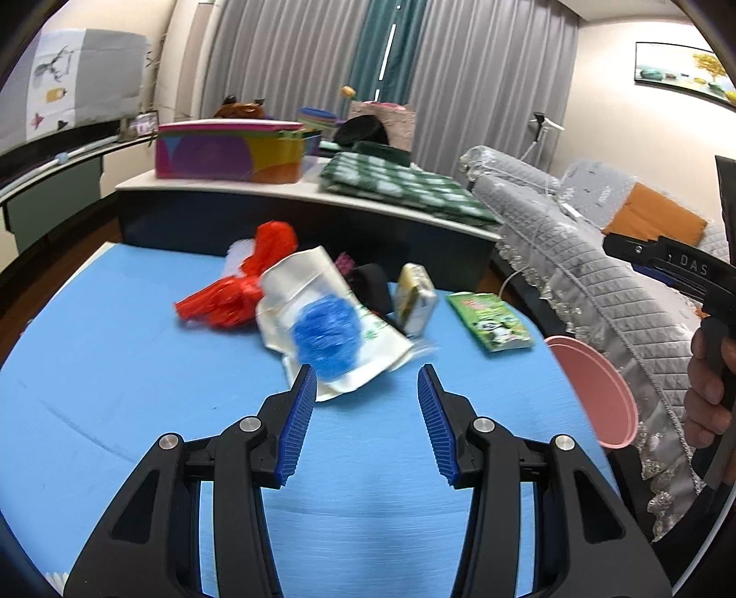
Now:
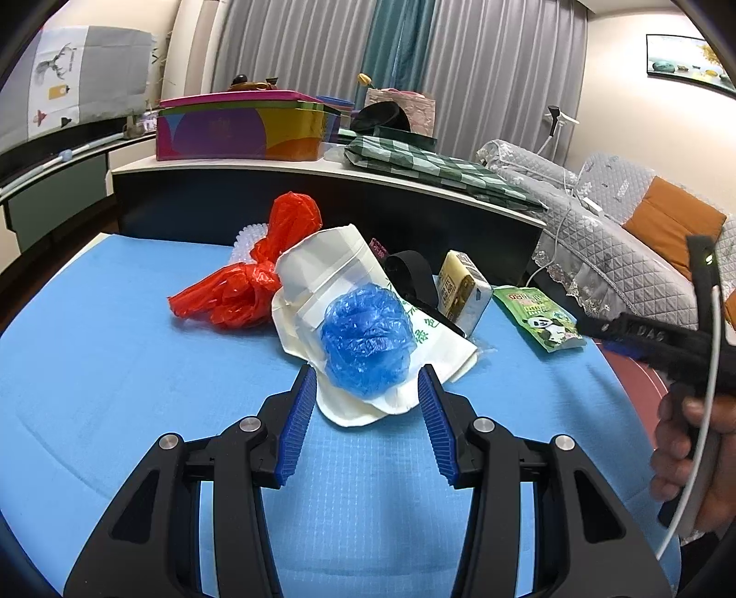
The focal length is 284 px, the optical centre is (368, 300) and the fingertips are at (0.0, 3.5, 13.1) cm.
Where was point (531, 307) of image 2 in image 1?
[483, 312]
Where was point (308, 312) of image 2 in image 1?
[284, 316]
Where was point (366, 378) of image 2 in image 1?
[324, 366]
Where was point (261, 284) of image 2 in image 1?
[248, 294]
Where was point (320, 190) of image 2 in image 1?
[298, 210]
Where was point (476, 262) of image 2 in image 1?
[431, 273]
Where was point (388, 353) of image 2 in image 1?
[340, 347]
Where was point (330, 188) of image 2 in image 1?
[307, 209]
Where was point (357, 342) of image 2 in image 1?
[317, 338]
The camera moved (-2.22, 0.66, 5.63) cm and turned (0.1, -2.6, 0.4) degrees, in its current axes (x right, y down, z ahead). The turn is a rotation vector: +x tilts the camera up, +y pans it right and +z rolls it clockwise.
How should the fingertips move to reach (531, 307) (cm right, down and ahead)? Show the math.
In image 1: (483, 312)
Lens distortion: too large to triangulate
Estimated depth ≈ 29.8 cm
Right of the camera ≈ 19.4 cm
Down from the camera ≈ 0.9 cm
Offset = (right, down, depth) - fingertips = (19.4, 0.9, 29.8) - (0.0, 3.5, 13.1) = (19.4, -2.6, 16.7) cm
Between the fingers? no
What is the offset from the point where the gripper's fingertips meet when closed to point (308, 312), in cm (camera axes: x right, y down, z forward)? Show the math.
In image 1: (284, 316)
Lens distortion: too large to triangulate
Estimated depth ≈ 18.4 cm
Right of the camera = (x - centre x) × depth / focal length = (308 - 368) × 18.4 / 284 = -3.9 cm
Down from the camera = (y - centre y) × depth / focal length = (312 - 300) × 18.4 / 284 = 0.8 cm
Offset = (right, down, depth) - fingertips = (-3.9, 0.8, 18.4) - (0.0, 3.5, 13.1) = (-3.9, -2.7, 5.3) cm
Between the fingers? no
